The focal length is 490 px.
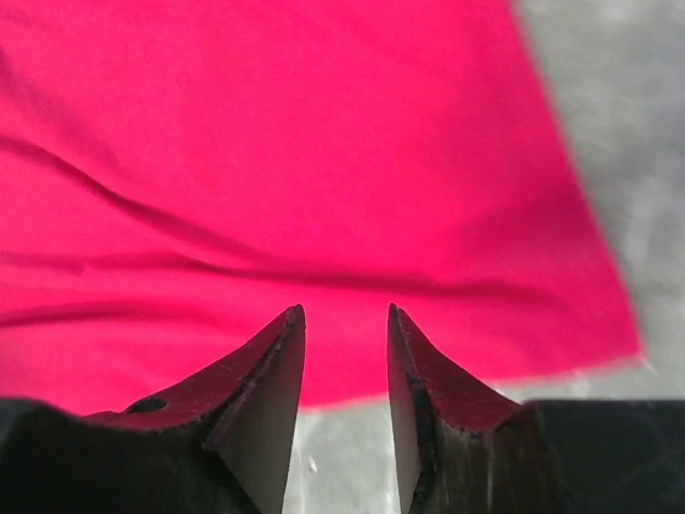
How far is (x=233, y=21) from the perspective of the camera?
20.5cm

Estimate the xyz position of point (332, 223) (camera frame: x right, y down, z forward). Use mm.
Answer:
(-4, -16, 225)

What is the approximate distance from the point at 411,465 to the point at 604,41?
180 millimetres

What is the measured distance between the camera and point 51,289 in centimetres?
26.0

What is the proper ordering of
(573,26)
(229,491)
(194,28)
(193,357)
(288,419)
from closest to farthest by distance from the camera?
(229,491)
(288,419)
(573,26)
(194,28)
(193,357)

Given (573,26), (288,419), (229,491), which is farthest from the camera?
(573,26)

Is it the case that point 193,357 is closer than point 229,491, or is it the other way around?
point 229,491

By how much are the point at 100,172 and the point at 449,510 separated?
0.748ft

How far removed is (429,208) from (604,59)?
0.090 meters

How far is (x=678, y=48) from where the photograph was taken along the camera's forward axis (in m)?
0.178

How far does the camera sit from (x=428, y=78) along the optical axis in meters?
0.198

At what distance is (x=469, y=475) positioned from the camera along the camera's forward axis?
5.0 centimetres

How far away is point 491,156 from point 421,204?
0.118 feet

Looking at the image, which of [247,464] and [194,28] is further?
[194,28]

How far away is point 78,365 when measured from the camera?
10.80 inches

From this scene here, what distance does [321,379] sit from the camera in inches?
9.94

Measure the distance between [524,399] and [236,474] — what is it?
0.195m

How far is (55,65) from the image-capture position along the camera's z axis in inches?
8.60

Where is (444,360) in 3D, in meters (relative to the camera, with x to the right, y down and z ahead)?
(0.021, 0.022, 0.100)

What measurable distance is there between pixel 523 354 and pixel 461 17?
0.152m

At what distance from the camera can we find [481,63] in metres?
0.192

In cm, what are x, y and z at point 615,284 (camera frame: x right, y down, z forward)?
(12.2, 1.2, 21.0)
